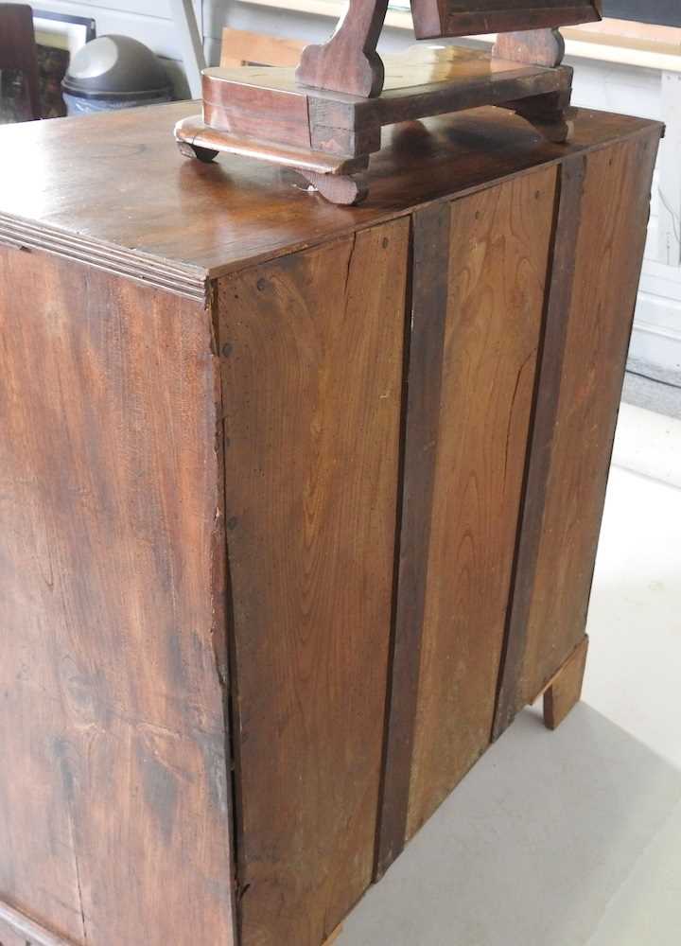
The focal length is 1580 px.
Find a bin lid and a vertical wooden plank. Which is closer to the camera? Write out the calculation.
Bin lid: pixel (115, 70), depth ≈ 436.8 cm
Vertical wooden plank: pixel (413, 513), depth ≈ 201.9 cm
Compare the depths: 201.9 < 436.8
Closer: vertical wooden plank
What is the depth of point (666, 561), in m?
3.196
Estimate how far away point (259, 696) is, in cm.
186.3
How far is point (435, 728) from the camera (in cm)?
226.6
